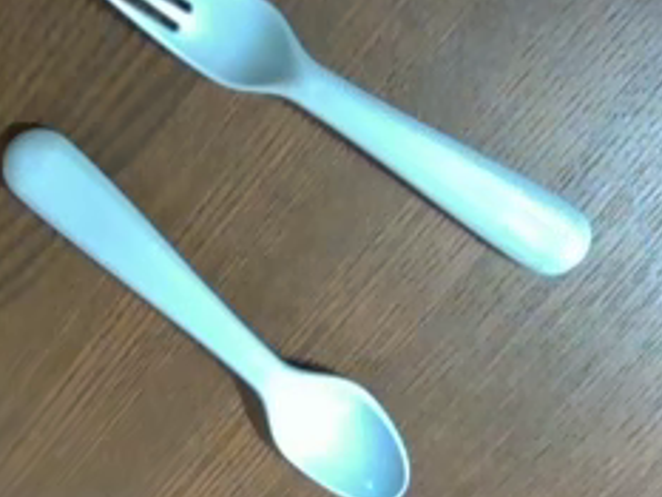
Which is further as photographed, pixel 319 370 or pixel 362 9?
pixel 319 370

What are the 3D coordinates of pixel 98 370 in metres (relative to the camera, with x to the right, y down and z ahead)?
(-0.073, 0.038, 0.281)

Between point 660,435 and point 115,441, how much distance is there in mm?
180

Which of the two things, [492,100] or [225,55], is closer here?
[225,55]

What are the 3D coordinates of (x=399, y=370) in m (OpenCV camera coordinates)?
(0.021, 0.039, 0.298)

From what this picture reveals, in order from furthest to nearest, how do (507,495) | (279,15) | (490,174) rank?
1. (507,495)
2. (490,174)
3. (279,15)

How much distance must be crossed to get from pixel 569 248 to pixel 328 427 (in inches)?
3.56

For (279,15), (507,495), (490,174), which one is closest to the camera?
(279,15)

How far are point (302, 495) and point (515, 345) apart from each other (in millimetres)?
84

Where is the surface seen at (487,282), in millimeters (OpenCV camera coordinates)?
(47, 11, 295)

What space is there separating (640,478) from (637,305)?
0.205 ft

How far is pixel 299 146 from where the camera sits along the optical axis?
0.273 meters

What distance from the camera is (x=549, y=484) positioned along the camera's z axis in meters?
0.319

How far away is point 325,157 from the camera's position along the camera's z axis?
0.902ft

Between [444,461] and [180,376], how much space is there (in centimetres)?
9.3

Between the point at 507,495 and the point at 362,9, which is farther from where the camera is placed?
the point at 507,495

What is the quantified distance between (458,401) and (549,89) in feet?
0.328

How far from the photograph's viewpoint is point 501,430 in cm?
31.0

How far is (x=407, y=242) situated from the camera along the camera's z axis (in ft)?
0.941

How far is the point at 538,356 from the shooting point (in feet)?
1.001

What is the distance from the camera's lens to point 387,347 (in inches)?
11.61

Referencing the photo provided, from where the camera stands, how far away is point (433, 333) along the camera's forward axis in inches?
11.67

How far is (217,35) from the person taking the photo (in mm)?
255
